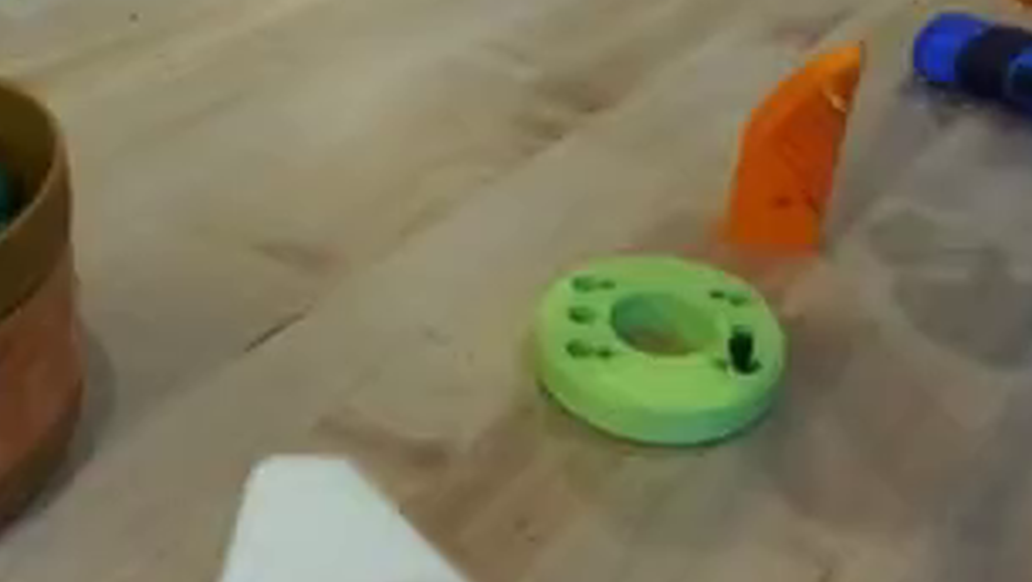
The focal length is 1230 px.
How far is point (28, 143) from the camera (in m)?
0.366
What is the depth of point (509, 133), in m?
0.576
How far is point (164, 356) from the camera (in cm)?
43.0
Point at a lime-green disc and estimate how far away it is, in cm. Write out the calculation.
Location: (661, 333)
Endpoints: (536, 351), (783, 351)
Span in the image = 783 − 536 = 247 px
True span ≈ 8.6 cm
Distance from the camera = focal length × true span ÷ span in the image = 1230 × 8.6 ÷ 247 = 42.8 cm
